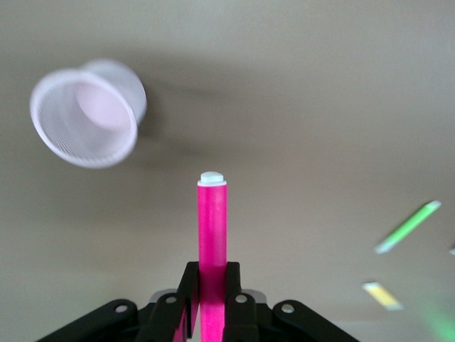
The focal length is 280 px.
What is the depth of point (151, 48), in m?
0.315
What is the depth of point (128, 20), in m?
0.299
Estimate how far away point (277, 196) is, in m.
0.448
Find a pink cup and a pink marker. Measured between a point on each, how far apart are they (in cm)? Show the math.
Pink cup: at (88, 114), depth ≈ 33.6 cm
Pink marker: at (212, 227), depth ≈ 13.6 cm
Offset across the image ≈ 19.3 cm
Depth offset = 33.6 - 13.6 = 20.0 cm
Total distance = sqrt(offset across the image^2 + depth offset^2) = sqrt(19.3^2 + 20.0^2) = 27.8 cm
